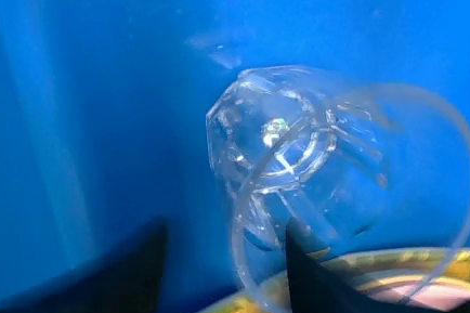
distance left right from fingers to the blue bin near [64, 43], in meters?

0.064 meters left

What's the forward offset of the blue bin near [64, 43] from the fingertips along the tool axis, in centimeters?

6.3 centimeters

